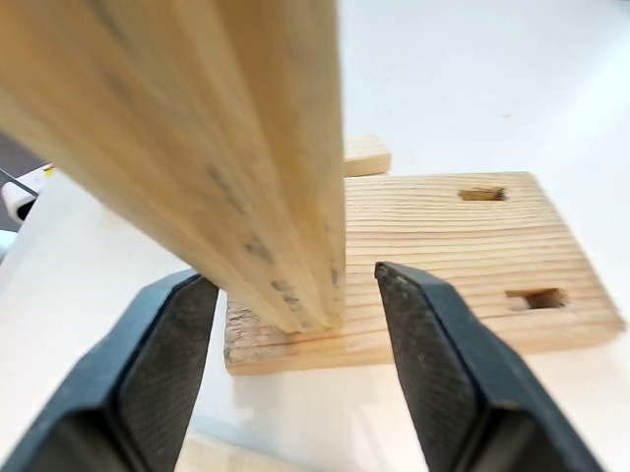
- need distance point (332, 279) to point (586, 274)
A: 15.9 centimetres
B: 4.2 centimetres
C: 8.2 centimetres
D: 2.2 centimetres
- A
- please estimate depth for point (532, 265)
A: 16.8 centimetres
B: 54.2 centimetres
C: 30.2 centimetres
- A
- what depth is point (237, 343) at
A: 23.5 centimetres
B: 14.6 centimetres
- B
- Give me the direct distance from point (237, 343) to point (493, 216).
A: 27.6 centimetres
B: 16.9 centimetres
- B
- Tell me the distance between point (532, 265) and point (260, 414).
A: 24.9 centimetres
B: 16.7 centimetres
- B
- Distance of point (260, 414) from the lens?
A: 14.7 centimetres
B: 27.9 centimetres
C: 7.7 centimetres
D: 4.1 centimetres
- A
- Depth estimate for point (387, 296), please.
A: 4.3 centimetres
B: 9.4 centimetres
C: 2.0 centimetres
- B
